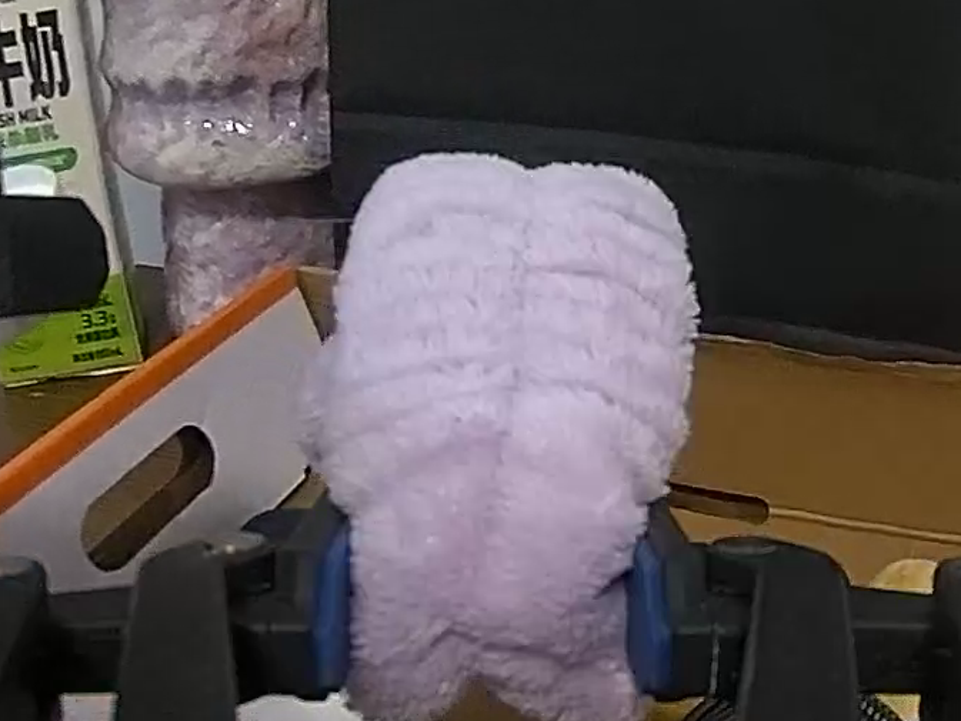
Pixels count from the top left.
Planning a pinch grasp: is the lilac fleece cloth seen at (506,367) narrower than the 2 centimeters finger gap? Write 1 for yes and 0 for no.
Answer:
0
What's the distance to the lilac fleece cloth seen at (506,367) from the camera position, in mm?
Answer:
127 millimeters.
